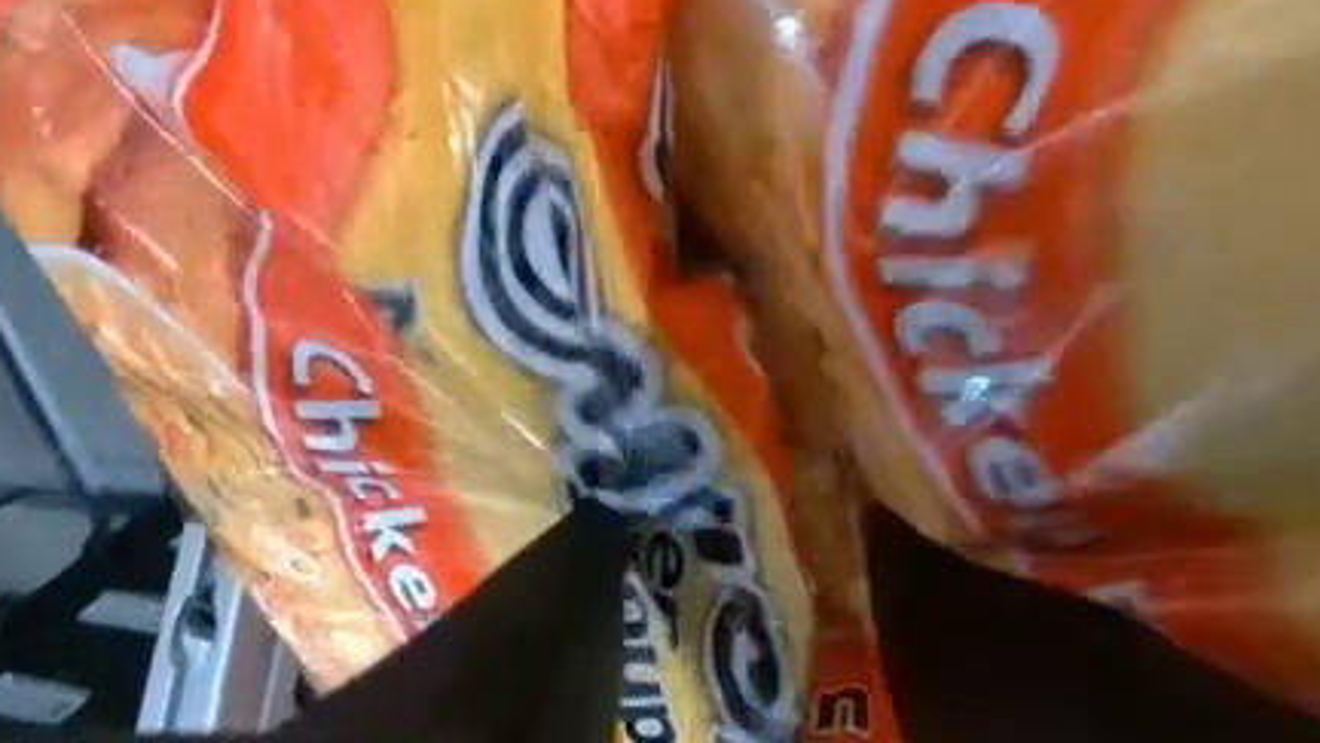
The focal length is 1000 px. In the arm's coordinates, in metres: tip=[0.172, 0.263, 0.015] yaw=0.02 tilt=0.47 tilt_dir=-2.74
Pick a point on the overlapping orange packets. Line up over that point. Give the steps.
Overlapping orange packets: at (710, 475)
Spot straight below the gripper: (757, 539)
Offset right in the image ≈ 0.000 m
Offset up in the image ≈ 0.019 m
Image right, in the arm's axes = (cos(yaw), sin(yaw)) = (cos(0.02), sin(0.02)) = (1.000, 0.020)
Image up, in the arm's axes = (-sin(yaw), cos(yaw)) = (-0.020, 1.000)
Move = offset right * image right + offset up * image up = 0.000 * (1.000, 0.020) + 0.019 * (-0.020, 1.000) = (0.000, 0.019) m
Target = tip + move = (0.172, 0.263) + (0.000, 0.019) = (0.172, 0.282) m
Length of the move = sqrt(0.000^2 + 0.019^2) = 0.019 m
Lined up to begin with (within 0.02 m)? 0.019 < 0.02, so yes
